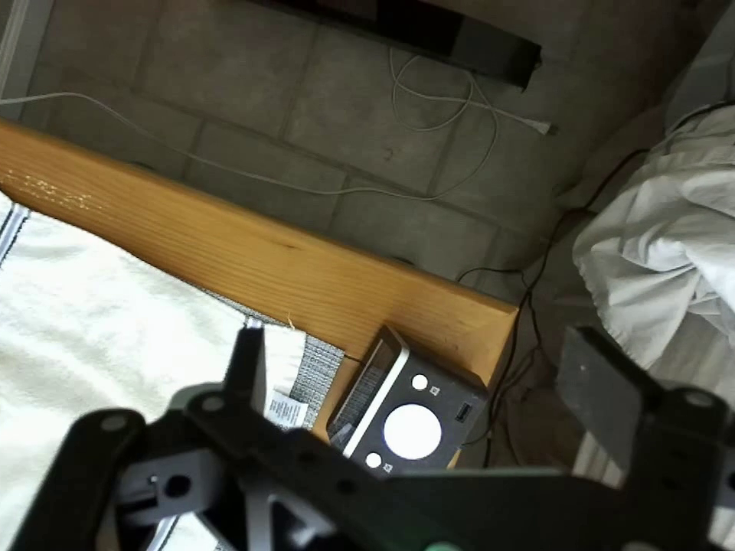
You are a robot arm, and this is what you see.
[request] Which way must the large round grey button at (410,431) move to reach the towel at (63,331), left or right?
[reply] left
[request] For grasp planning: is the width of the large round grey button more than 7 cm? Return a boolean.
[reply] false
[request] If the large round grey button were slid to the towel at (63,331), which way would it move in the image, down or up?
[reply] up
